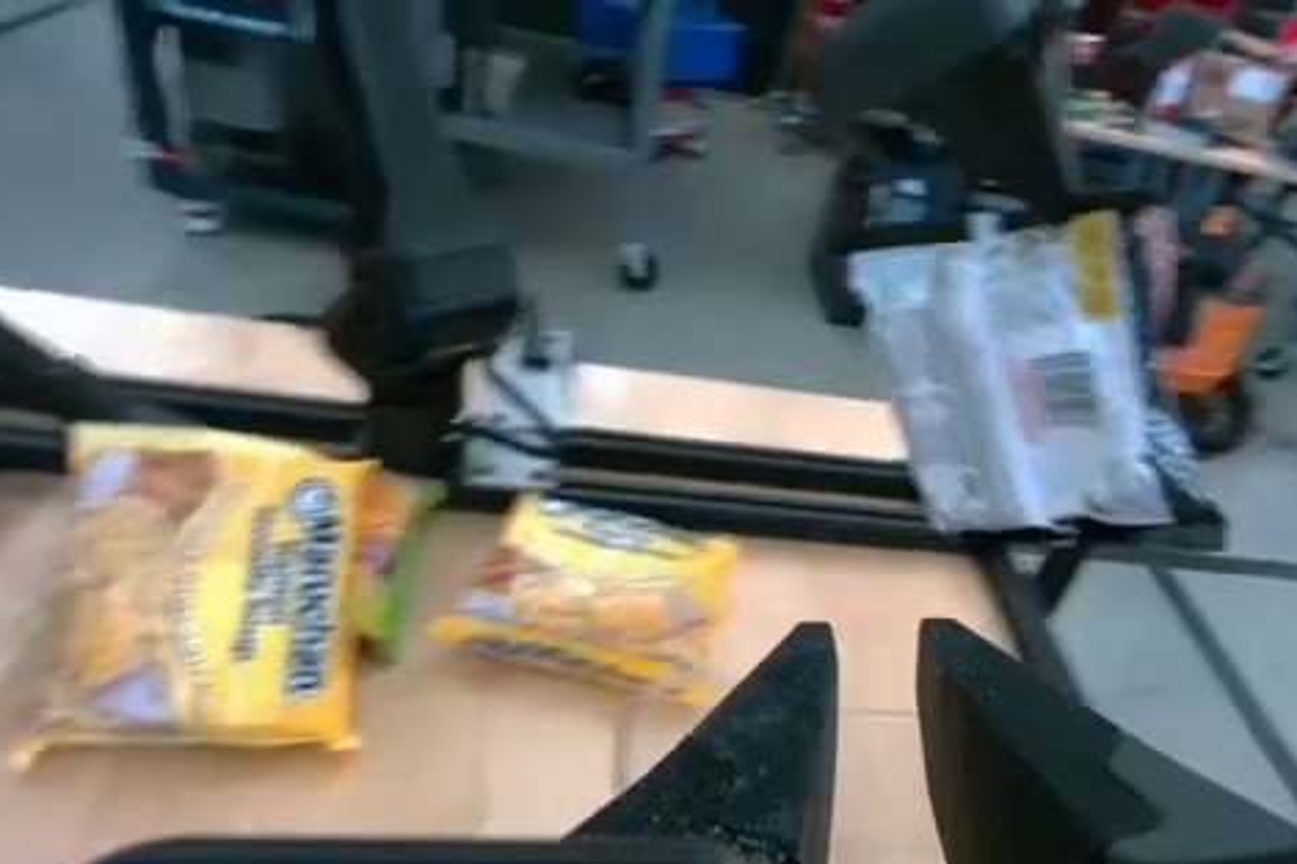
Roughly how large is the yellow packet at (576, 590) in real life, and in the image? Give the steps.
Real size ≈ 12.1 cm
Edges: (483, 569), (718, 622)
Size in pixels = √((718 − 483)² + (622 − 569)²) = 241 px
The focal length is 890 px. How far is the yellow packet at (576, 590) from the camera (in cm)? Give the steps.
Depth = focal length × real size / size in pixels = 890 × 12.1 / 241 = 44.7 cm
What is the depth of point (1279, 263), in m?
3.541
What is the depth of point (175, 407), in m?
0.507
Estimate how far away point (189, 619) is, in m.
0.364
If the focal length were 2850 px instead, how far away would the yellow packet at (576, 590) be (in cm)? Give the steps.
Depth = focal length × real size / size in pixels = 2850 × 12.1 / 241 = 143.1 cm
